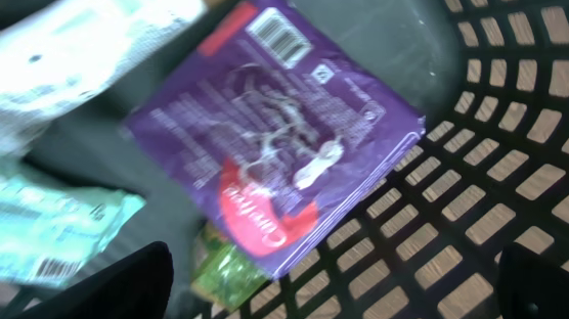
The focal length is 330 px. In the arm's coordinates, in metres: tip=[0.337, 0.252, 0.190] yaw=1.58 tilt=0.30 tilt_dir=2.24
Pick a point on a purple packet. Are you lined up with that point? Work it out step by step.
Purple packet: pixel (276, 152)
Where the gripper would land: (289, 166)
Offset right in the picture ≈ -0.006 m
Offset up in the picture ≈ 0.006 m
Picture right, in the arm's axes = (cos(yaw), sin(yaw)) = (cos(1.58), sin(1.58)) = (-0.009, 1.000)
Picture up, in the arm's axes = (-sin(yaw), cos(yaw)) = (-1.000, -0.009)
Move = offset right × picture right + offset up × picture up = -0.006 × (-0.009, 1.000) + 0.006 × (-1.000, -0.009) = (-0.006, -0.006) m
Goal = tip + move = (0.337, 0.252) + (-0.006, -0.006) = (0.331, 0.246) m
Length of the move = √((-0.006)² + (-0.006)²) = 0.008 m
Lined up (within 0.02 m)? 0.008 < 0.02, so yes
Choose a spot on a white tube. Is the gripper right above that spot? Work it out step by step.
White tube: pixel (83, 29)
Where the gripper would land: (289, 166)
Offset right in the picture ≈ -0.100 m
Offset up in the picture ≈ 0.069 m
Picture right, in the arm's axes = (cos(yaw), sin(yaw)) = (cos(1.58), sin(1.58)) = (-0.009, 1.000)
Picture up, in the arm's axes = (-sin(yaw), cos(yaw)) = (-1.000, -0.009)
Move = offset right × picture right + offset up × picture up = -0.100 × (-0.009, 1.000) + 0.069 × (-1.000, -0.009) = (-0.068, -0.101) m
Goal = tip + move = (0.337, 0.252) + (-0.068, -0.101) = (0.269, 0.151) m
Length of the move = √((-0.068)² + (-0.101)²) = 0.122 m
Lined up (within 0.02 m)? 0.122 ≥ 0.02, so no
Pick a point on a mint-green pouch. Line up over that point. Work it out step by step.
Mint-green pouch: pixel (51, 229)
Where the gripper would land: (289, 166)
Offset right in the picture ≈ -0.144 m
Offset up in the picture ≈ -0.051 m
Picture right, in the arm's axes = (cos(yaw), sin(yaw)) = (cos(1.58), sin(1.58)) = (-0.009, 1.000)
Picture up, in the arm's axes = (-sin(yaw), cos(yaw)) = (-1.000, -0.009)
Move = offset right × picture right + offset up × picture up = -0.144 × (-0.009, 1.000) + (-0.051) × (-1.000, -0.009) = (0.052, -0.144) m
Goal = tip + move = (0.337, 0.252) + (0.052, -0.144) = (0.389, 0.108) m
Length of the move = √(0.052² + (-0.144)²) = 0.153 m
Already lined up (within 0.02 m)? 0.153 ≥ 0.02, so no
